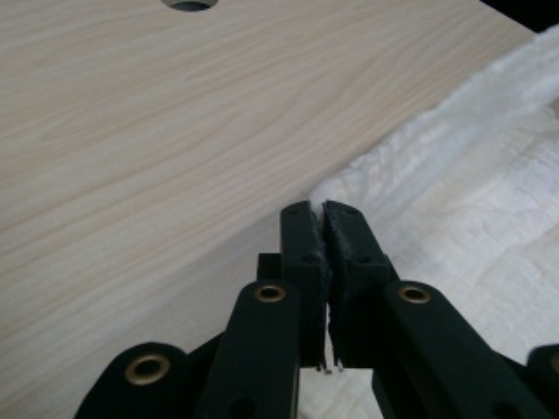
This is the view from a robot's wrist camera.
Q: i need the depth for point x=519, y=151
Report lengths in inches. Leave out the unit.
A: 10.3
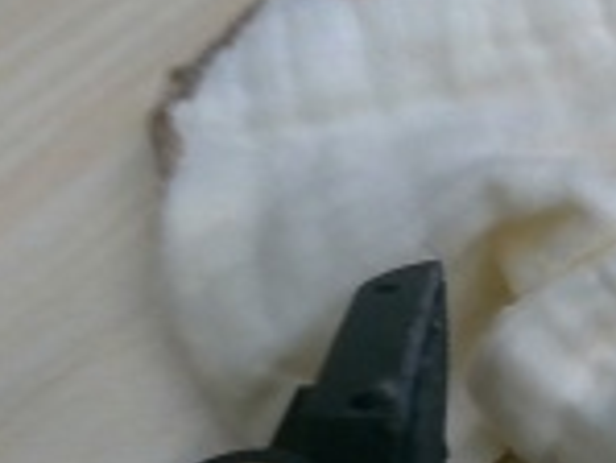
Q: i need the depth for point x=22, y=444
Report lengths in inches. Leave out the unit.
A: 5.3
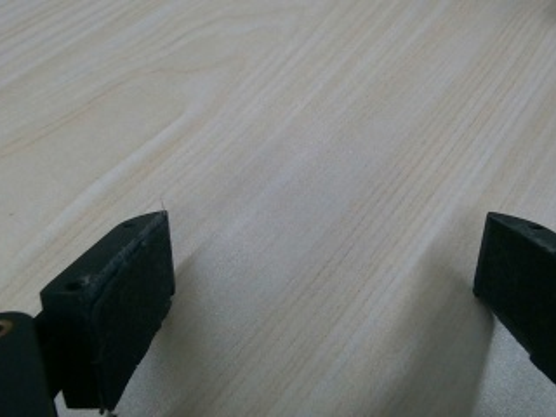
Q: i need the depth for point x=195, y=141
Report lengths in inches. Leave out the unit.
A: 5.0
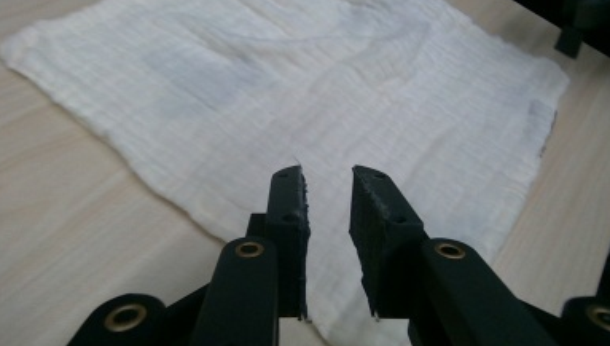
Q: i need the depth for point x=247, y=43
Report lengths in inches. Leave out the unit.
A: 9.5
